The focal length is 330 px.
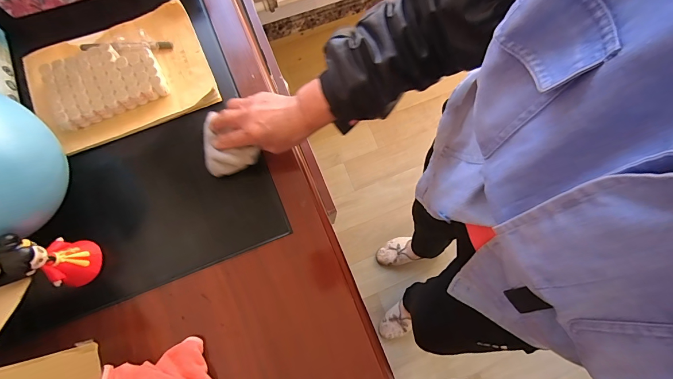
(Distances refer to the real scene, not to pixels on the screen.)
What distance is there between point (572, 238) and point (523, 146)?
0.069m

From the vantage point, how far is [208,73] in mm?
513

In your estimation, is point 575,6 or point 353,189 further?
point 353,189

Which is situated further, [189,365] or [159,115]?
[159,115]

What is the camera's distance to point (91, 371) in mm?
375

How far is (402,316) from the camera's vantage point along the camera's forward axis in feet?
3.646

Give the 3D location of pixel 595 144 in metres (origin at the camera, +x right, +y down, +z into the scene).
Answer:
(0.150, -0.026, 0.192)

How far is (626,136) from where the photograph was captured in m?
0.179

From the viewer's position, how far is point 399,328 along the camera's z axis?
110.5cm

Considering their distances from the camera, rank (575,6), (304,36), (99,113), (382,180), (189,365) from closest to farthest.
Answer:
(575,6) → (189,365) → (99,113) → (382,180) → (304,36)

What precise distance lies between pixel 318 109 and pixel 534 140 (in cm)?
25.5

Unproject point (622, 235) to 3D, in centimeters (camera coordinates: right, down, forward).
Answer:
(14.8, 2.4, 17.2)

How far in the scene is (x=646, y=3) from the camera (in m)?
0.157

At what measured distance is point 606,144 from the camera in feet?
0.616

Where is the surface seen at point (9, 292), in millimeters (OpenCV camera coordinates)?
(-361, 114, 366)

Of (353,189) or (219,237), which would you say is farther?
(353,189)

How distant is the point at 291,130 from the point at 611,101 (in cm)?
32.4

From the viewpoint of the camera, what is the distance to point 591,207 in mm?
183

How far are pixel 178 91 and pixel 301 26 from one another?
1087 mm

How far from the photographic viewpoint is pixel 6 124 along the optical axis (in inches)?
14.48

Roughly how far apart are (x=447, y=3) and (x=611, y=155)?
19.8 centimetres

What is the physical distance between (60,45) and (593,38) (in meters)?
0.688

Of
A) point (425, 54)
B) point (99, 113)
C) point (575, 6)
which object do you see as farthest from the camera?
point (99, 113)
